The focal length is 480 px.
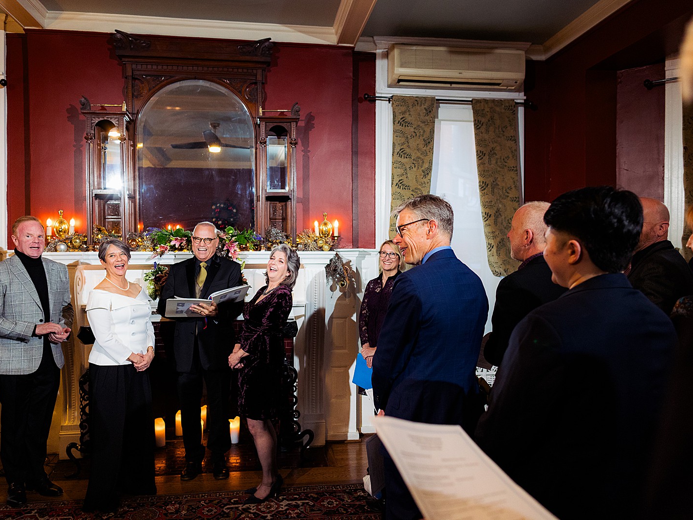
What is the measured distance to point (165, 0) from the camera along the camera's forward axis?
4030 millimetres

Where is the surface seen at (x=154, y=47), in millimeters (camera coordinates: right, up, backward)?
(-1748, 1928, -4328)

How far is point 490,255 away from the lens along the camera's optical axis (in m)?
4.83

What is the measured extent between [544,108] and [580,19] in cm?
88

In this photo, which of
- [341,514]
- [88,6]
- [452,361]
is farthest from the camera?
[88,6]

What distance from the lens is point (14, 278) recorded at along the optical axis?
3.20 m

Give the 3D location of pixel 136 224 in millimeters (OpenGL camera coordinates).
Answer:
(-1921, 324, -4346)

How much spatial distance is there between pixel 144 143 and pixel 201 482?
2964mm

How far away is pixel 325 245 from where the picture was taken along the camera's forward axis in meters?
4.36

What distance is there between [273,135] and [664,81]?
11.1 feet

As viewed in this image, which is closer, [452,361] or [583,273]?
[583,273]

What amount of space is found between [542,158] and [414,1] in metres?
2.07

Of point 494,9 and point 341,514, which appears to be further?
point 494,9

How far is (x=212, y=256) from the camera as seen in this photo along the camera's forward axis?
3.76m

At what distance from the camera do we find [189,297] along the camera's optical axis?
144 inches

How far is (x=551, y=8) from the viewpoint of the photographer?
416 centimetres

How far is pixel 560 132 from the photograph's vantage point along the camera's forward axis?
478 cm

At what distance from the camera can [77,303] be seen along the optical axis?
3.95m

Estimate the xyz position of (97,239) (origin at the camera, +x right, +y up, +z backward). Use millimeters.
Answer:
(-2143, 176, -4090)

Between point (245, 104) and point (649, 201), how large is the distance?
3.38m

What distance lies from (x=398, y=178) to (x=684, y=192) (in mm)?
2374

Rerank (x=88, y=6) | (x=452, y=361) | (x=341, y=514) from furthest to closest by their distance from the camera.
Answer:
(x=88, y=6) > (x=341, y=514) > (x=452, y=361)

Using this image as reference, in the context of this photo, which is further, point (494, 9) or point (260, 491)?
point (494, 9)
